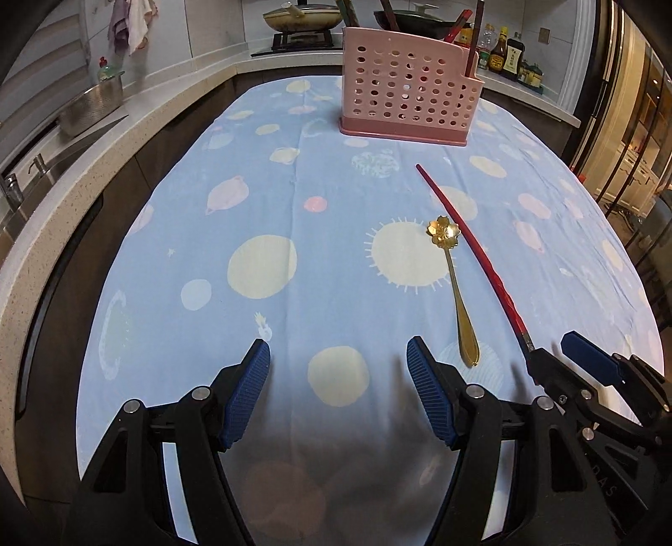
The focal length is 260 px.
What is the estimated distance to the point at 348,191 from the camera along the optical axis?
0.225 metres

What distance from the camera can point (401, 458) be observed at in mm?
106

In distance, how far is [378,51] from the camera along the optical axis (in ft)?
0.674

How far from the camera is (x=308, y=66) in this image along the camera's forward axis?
573 mm

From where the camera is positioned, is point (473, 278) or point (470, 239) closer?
point (473, 278)

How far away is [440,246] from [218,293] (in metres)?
0.167

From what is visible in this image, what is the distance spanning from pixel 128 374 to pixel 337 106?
441 millimetres

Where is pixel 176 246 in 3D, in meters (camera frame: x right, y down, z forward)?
(-0.134, -0.022, 0.186)

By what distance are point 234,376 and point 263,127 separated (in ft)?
1.113

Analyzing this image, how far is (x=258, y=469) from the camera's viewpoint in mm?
101

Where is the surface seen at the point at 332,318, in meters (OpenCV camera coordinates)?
(-0.003, 0.027, 0.154)

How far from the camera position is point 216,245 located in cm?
18.6

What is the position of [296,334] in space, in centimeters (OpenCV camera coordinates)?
(-2.3, 3.6, 14.8)

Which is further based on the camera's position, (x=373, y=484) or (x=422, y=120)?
(x=422, y=120)

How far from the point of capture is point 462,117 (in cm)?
27.2

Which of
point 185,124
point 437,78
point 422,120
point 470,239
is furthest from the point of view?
point 185,124

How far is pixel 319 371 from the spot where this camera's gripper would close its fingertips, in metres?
0.022

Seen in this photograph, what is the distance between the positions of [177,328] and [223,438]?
0.110 m

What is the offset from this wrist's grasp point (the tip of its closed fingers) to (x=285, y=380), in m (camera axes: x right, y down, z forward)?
(-0.028, 0.024, 0.001)

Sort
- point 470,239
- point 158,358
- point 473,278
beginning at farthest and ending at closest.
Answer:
point 470,239, point 473,278, point 158,358

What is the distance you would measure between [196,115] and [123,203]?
28.2 centimetres

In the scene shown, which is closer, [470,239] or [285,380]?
[285,380]

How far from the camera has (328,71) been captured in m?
0.591

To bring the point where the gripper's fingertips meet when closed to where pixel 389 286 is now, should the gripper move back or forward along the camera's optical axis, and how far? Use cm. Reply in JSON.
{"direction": "forward", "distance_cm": 3.8}

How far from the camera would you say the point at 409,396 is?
0.416 ft

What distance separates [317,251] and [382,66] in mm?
231

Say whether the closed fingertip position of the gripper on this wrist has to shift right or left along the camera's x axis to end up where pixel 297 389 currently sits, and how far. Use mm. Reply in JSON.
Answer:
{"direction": "left", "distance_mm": 21}
